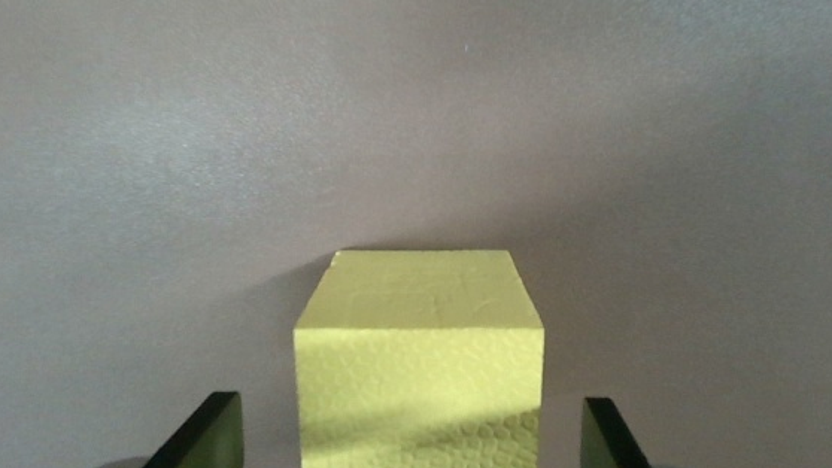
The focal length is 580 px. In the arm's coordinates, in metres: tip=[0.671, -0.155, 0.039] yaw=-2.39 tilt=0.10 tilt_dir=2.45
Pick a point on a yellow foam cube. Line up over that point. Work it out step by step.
Yellow foam cube: pixel (419, 345)
Going straight down, the gripper lands at: (412, 427)
Offset right in the image ≈ 0.004 m
Offset up in the image ≈ 0.033 m
Image right, in the arm's axes = (cos(yaw), sin(yaw)) = (cos(-2.39), sin(-2.39)) = (-0.731, -0.683)
Image up, in the arm's axes = (-sin(yaw), cos(yaw)) = (0.683, -0.731)
Move = offset right * image right + offset up * image up = 0.004 * (-0.731, -0.683) + 0.033 * (0.683, -0.731) = (0.020, -0.027) m
Goal = tip + move = (0.671, -0.155) + (0.020, -0.027) = (0.691, -0.182) m
Length of the move = sqrt(0.020^2 + (-0.027)^2) = 0.034 m
Lined up before the move (within 0.02 m)? 0.034 >= 0.02, so no
